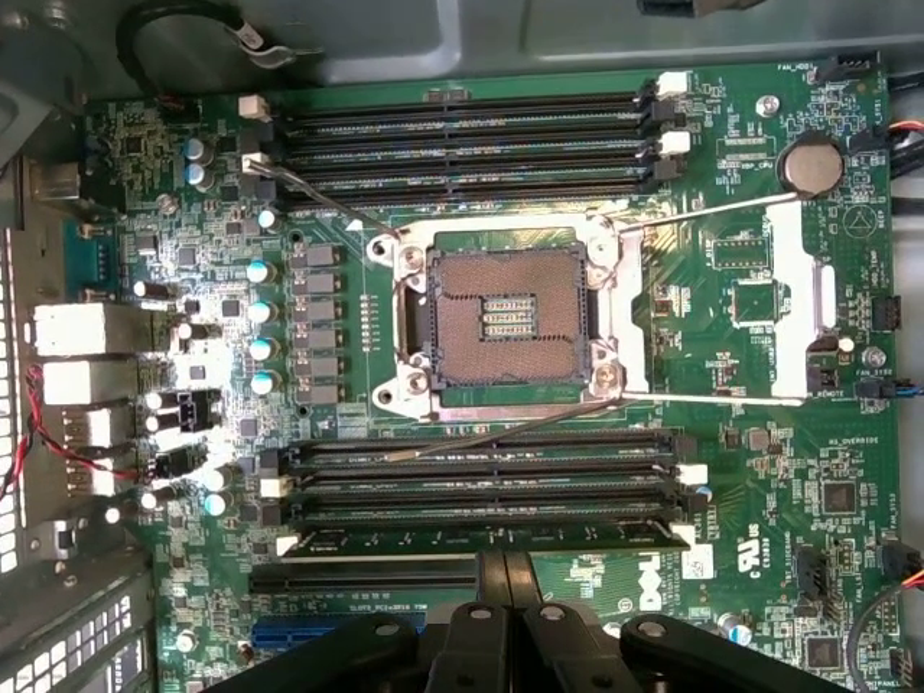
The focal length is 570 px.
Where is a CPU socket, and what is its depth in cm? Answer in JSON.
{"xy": [508, 316], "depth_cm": 21.4}
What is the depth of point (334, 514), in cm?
21.9
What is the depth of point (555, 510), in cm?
21.3
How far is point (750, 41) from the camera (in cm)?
19.9
